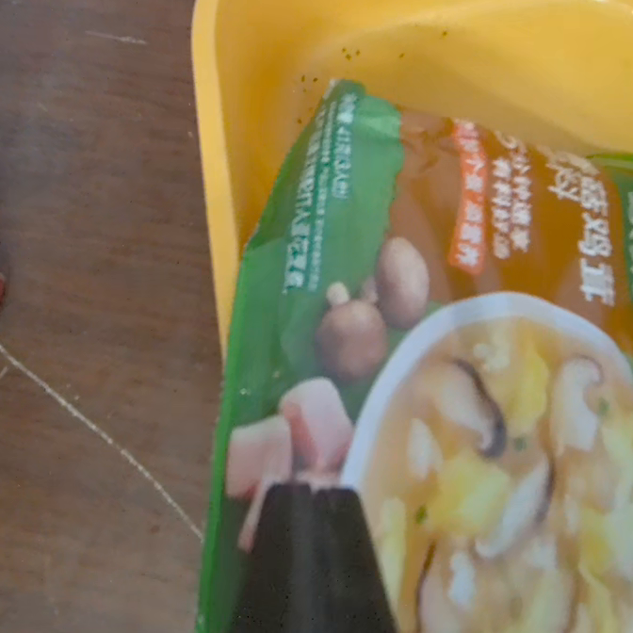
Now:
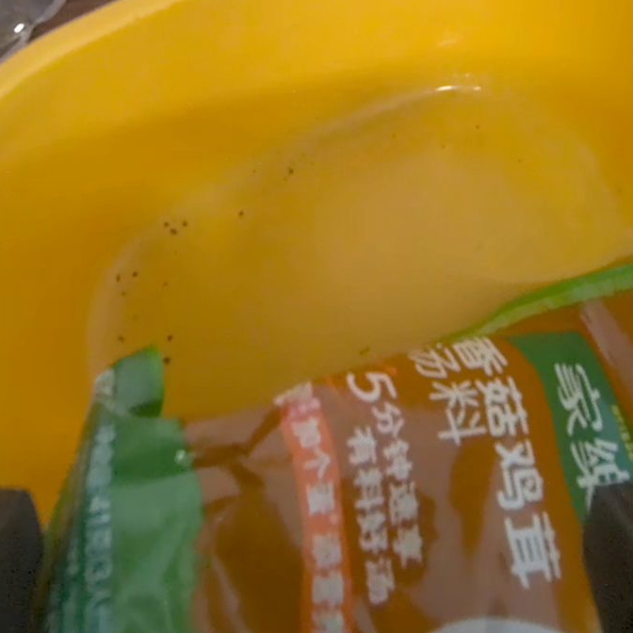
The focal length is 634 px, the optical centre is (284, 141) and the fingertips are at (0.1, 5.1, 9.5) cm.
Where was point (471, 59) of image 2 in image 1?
out of view
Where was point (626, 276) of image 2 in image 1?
out of view
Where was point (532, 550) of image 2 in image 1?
[596, 282]
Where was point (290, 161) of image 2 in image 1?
[450, 24]
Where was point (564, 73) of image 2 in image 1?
out of view
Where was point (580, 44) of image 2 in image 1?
out of view
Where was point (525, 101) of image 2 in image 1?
out of view
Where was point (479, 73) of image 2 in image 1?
out of view
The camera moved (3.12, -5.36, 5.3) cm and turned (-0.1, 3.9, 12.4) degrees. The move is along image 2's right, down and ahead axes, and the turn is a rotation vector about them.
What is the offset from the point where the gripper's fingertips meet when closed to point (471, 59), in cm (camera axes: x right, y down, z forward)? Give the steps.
Same point in image 1: out of view, so can't triangulate
Depth by eye ≈ 17.1 cm
Right of the camera = (x − centre x) × depth / focal length = (471 − 284) × 17.1 / 634 = 5.0 cm
Down from the camera = (y − centre y) × depth / focal length = (59 − 141) × 17.1 / 634 = -2.2 cm
From the fingertips = (right, down, depth) − fingertips = (5.0, -2.2, 17.1) − (0.1, 5.1, 9.5) = (4.9, -7.3, 7.6) cm
Is that point where the fingertips would close? no
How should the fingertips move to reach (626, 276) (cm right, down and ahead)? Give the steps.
Same point in image 1: out of view, so can't triangulate
Depth by eye ≈ 15.0 cm
Right of the camera ≈ 8.1 cm
Down from the camera ≈ 3.0 cm
From the fingertips = (right, down, depth) − fingertips = (8.1, 3.0, 15.0) − (0.1, 5.1, 9.5) = (8.0, -2.1, 5.5) cm
Is that point where the fingertips would close? no
